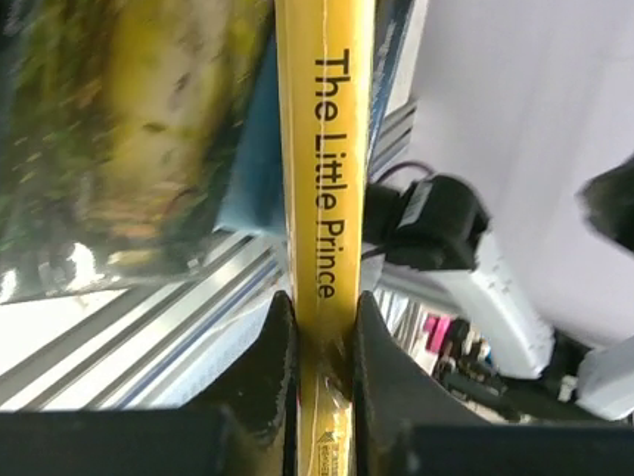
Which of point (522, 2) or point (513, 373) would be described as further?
point (522, 2)

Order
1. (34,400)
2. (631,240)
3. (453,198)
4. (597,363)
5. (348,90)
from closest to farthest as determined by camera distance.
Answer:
(348,90) < (34,400) < (631,240) < (453,198) < (597,363)

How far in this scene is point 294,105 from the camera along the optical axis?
0.304ft

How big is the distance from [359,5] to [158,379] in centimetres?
33.4

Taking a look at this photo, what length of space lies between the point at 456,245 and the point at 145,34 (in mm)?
356

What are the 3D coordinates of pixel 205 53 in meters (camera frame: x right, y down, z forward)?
(-0.047, -0.078, 0.242)

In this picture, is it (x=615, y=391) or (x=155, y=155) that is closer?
(x=155, y=155)

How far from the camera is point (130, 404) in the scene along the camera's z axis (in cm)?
35.4

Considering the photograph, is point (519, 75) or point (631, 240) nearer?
point (631, 240)

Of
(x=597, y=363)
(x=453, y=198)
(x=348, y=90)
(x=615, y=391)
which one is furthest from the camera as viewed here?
(x=597, y=363)

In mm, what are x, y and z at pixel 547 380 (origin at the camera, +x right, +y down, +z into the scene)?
(252, 156, 625)

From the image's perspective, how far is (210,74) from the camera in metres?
0.247

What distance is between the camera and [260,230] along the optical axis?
0.385 metres

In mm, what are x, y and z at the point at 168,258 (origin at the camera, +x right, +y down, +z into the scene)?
(-68, 9, 268)

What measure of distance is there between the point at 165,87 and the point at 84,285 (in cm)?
8.2

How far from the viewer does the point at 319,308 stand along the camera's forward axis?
0.373 ft

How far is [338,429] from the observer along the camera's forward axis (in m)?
0.126

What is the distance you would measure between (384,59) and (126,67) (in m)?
0.307

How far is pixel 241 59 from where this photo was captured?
260mm

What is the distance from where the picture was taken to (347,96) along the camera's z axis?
0.299 feet

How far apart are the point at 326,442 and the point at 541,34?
721 millimetres

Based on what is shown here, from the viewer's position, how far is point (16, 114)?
0.582ft

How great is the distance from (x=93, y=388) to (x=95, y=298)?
56 millimetres
